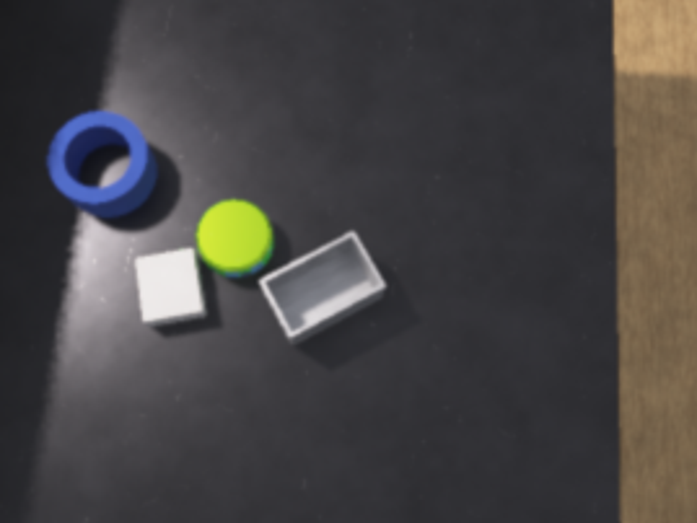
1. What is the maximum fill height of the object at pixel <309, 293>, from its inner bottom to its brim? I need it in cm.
5.4
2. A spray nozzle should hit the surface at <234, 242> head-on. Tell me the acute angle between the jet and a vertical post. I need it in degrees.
0
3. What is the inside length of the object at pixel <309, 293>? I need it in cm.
10.7
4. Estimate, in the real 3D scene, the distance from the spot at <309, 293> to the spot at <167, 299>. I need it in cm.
15.8
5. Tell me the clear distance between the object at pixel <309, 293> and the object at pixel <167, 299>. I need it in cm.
6.8
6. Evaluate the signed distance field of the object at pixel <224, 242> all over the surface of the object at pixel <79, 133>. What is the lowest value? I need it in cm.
7.9
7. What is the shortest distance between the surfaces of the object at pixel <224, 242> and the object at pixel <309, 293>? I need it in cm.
2.5
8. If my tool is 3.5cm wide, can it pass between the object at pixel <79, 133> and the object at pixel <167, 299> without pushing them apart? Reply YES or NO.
YES
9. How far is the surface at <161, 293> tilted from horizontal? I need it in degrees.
0
